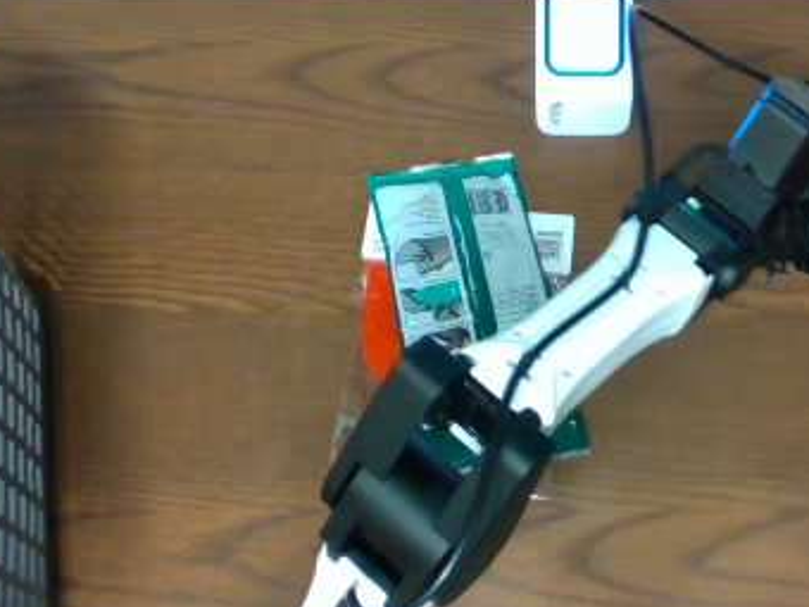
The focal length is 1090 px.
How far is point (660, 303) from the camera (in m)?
0.624
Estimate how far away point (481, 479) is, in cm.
53.5
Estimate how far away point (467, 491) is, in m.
0.540
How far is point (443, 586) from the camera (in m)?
0.559
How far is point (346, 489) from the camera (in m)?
0.576
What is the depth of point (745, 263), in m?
0.673
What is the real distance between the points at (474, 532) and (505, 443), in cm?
4.9
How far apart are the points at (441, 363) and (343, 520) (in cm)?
10.4
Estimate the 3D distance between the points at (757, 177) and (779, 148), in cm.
2.3
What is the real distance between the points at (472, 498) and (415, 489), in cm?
4.5
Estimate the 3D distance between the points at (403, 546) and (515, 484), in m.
0.080
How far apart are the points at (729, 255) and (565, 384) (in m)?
0.153
